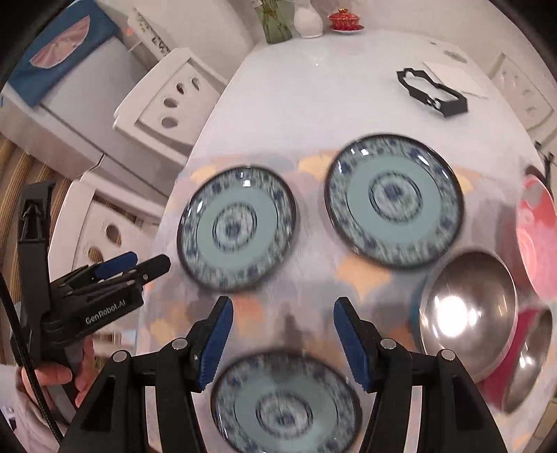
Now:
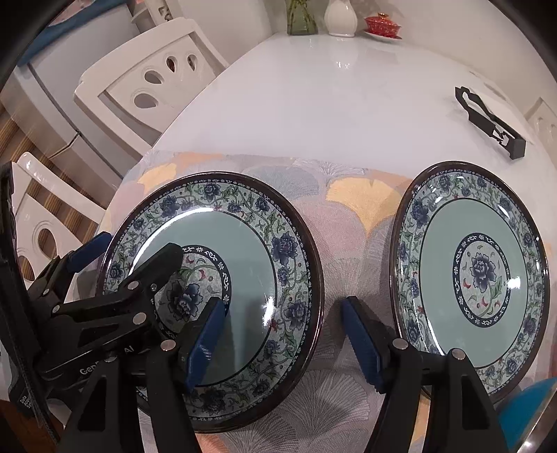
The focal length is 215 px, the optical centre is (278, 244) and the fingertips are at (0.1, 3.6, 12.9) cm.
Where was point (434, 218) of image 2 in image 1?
[357, 168]
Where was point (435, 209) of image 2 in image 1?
[356, 163]
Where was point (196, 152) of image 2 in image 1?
[223, 156]
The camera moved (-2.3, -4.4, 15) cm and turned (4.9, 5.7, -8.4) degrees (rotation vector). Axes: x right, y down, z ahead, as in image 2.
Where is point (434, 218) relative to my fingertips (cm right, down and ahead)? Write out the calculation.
In image 1: (357, 168)
Lens distortion: too large to triangulate
Estimated depth ≈ 11.9 cm
Right of the camera ≈ 10.8 cm
Down from the camera ≈ -1.8 cm
Offset = (right, down, depth) - fingertips = (10.8, -1.8, 11.9) - (0.1, 3.6, 12.9) = (10.7, -5.4, -1.0) cm
If I closed now, would that point be between the fingertips? no
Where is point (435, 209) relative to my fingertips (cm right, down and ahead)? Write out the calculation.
In image 1: (356, 163)
Lens distortion: too large to triangulate
Estimated depth ≈ 12.0 cm
Right of the camera ≈ 11.0 cm
Down from the camera ≈ -2.5 cm
Offset = (right, down, depth) - fingertips = (11.0, -2.5, 12.0) - (0.1, 3.6, 12.9) = (10.9, -6.1, -0.9) cm
If I closed now, would that point be between the fingertips? no
